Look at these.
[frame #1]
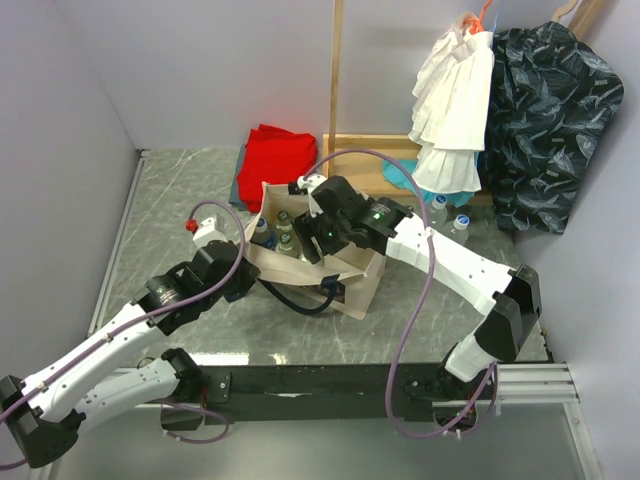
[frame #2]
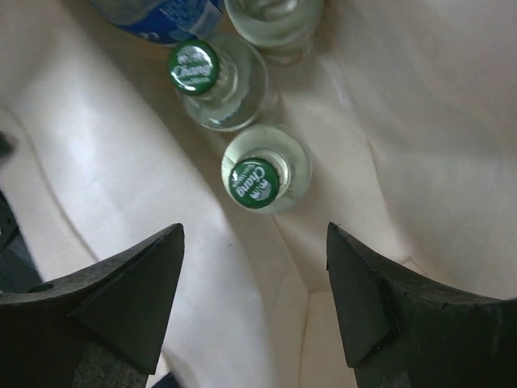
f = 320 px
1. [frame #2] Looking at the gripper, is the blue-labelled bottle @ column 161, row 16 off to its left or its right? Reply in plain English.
Measured against the claw, the blue-labelled bottle @ column 161, row 16 lies left.
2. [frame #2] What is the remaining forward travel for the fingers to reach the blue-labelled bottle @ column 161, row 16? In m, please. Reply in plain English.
The approach-axis offset between the TCP and the blue-labelled bottle @ column 161, row 16 is 0.095 metres.
